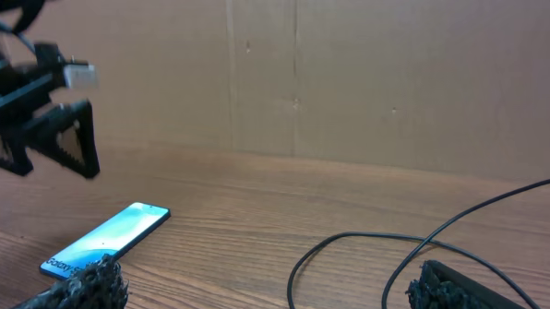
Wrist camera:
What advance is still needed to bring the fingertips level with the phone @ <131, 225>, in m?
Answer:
0.276 m from the fingertips.
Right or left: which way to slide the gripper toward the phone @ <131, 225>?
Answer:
I'd say left.
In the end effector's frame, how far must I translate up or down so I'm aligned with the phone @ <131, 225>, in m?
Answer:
It's 0.183 m down.
